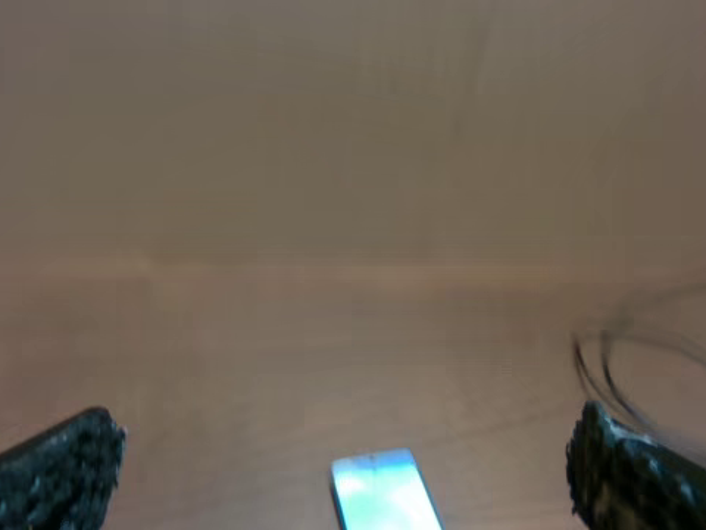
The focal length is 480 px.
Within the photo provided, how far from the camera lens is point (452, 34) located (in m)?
0.532

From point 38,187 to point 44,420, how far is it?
0.270 m

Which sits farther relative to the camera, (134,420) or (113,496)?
(134,420)

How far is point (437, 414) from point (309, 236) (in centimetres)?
29.1

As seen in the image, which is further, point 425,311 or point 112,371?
point 425,311

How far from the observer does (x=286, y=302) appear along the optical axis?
55.9 centimetres

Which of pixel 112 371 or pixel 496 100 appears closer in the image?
pixel 112 371

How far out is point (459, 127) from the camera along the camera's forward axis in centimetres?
59.8

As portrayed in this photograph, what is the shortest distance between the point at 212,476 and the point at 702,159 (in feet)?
2.605

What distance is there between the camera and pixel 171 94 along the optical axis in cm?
50.3

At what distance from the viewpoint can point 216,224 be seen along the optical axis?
1.969 feet

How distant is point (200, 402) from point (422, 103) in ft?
1.348

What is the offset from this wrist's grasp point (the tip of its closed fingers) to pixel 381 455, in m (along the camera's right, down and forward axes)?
(0.026, 0.132, 0.321)

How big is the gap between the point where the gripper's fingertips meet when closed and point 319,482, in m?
0.326

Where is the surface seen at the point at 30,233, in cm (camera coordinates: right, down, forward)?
(-37.8, -3.7, 55.5)

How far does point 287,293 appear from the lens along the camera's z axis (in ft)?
1.876

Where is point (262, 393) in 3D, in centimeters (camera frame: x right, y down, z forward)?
(-8.5, 12.1, 45.0)

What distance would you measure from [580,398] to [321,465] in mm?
294

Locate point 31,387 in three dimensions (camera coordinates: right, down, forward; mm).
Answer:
(-281, 107, 414)

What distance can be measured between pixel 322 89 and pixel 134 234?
0.942 feet

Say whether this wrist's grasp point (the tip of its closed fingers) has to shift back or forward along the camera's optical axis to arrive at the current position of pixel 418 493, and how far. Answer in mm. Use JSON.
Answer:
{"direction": "forward", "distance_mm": 289}

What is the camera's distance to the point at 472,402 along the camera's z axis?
1.579ft

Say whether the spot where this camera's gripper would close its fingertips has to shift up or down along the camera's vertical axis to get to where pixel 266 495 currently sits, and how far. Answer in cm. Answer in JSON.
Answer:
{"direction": "down", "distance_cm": 14.6}

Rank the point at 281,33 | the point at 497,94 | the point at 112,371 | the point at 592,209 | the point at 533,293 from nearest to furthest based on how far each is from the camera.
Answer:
the point at 112,371 < the point at 281,33 < the point at 497,94 < the point at 533,293 < the point at 592,209

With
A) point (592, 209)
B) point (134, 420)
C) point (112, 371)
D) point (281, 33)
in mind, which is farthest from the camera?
point (592, 209)

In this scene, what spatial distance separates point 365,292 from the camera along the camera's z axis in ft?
1.964

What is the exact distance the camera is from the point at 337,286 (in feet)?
1.970
